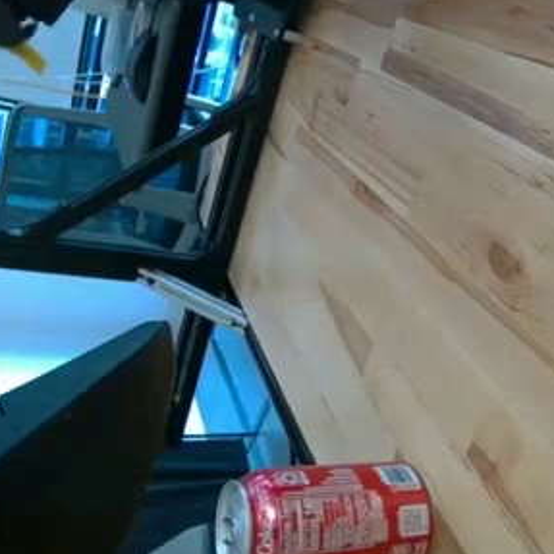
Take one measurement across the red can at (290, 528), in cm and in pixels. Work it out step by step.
Physical size: about 13.0 cm
Endpoints: (214, 533), (430, 520)
Size in pixels = sqrt((430 - 214)^2 + (533 - 520)^2) = 216 px
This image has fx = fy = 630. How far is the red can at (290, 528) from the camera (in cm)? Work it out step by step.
Depth = focal length * physical size / size in pixels = 630 * 13.0 / 216 = 37.9 cm
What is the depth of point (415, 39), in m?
0.48
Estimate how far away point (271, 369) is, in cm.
65.2
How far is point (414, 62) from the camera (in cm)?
48.0
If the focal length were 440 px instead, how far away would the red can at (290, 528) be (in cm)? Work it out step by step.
Depth = focal length * physical size / size in pixels = 440 * 13.0 / 216 = 26.5 cm
